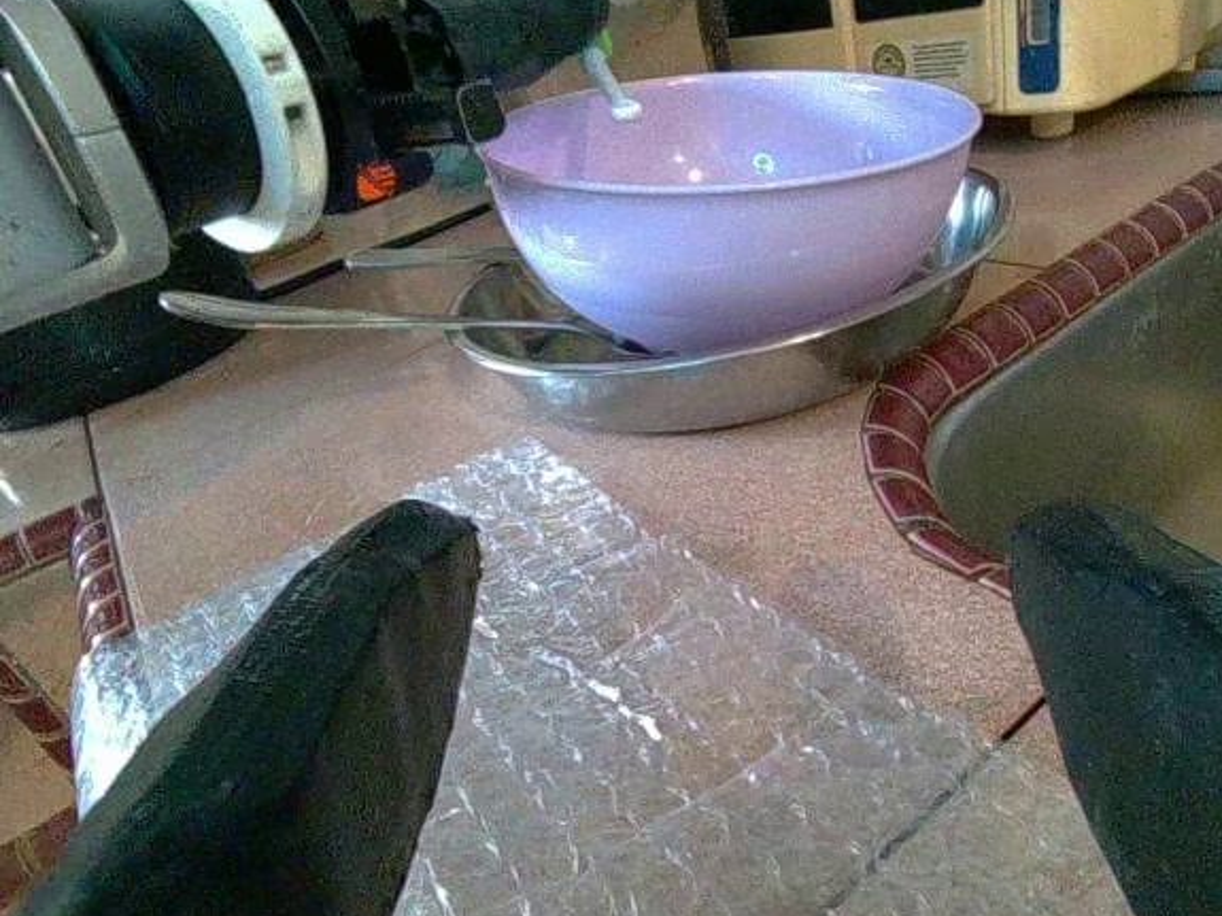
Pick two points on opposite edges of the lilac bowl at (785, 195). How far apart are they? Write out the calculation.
Real size ~ 12.1 cm
Edge pixels: (516, 243), (966, 164)
Size in pixels = sqrt((966 - 516)**2 + (243 - 164)**2) = 457 px
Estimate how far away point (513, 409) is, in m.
0.279
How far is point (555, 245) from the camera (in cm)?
22.3
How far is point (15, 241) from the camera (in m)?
0.149
